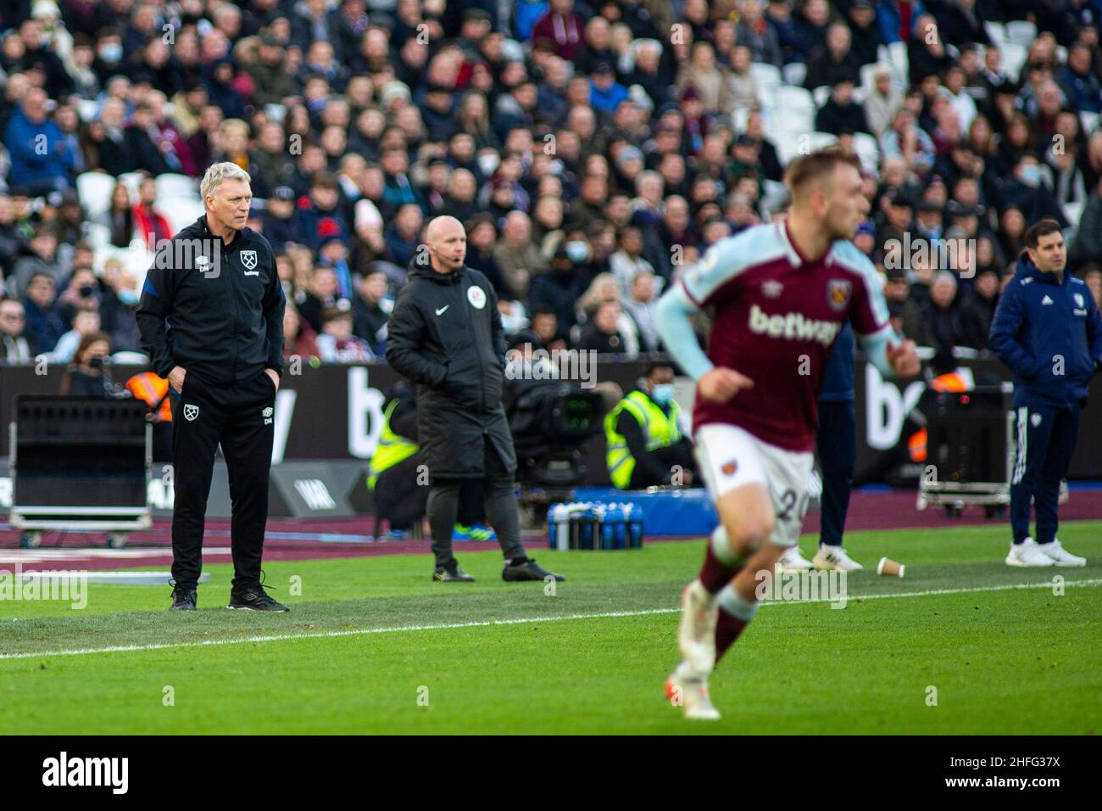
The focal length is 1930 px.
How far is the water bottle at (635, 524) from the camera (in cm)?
1635.9
